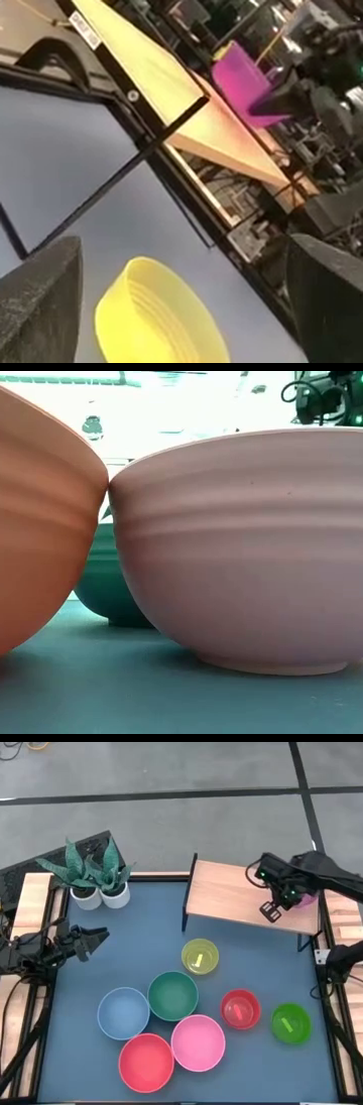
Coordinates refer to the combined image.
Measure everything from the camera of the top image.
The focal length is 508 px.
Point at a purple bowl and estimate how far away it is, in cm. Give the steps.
Location: (241, 82)
Opposite edges: (228, 103), (263, 75)
Apparent span = √((263 - 228)² + (103 - 75)²) = 45 px
Actual span ≈ 5.7 cm
Distance from the camera = focal length × actual span / apparent span = 508 × 5.7 / 45 = 64.3 cm
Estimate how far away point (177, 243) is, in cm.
69.8
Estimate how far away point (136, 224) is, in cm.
62.9
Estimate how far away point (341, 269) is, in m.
0.085
